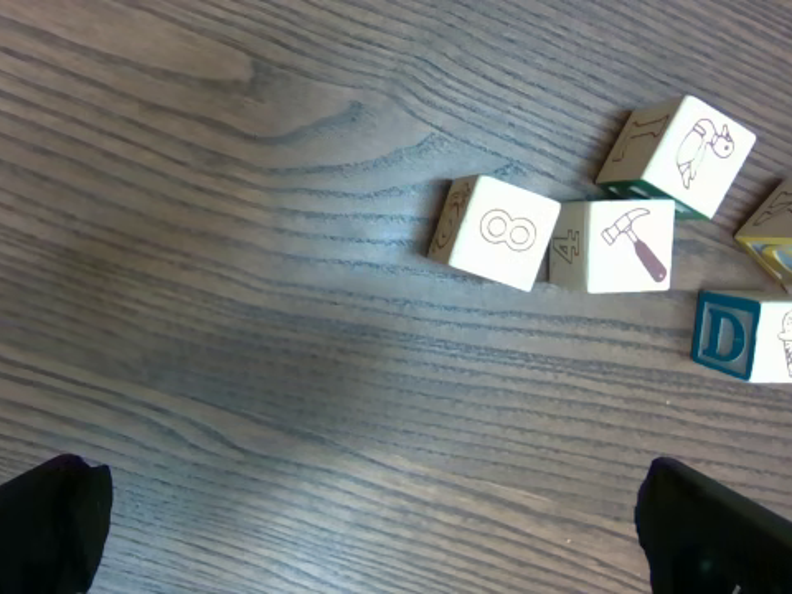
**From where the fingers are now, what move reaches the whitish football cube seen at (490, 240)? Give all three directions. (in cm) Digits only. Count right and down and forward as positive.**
(4.5, -1.4, 9.1)

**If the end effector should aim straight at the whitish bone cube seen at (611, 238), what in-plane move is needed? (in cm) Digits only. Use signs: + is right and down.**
(8.7, -1.2)

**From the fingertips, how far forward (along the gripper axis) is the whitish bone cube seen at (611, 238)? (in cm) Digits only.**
9.8

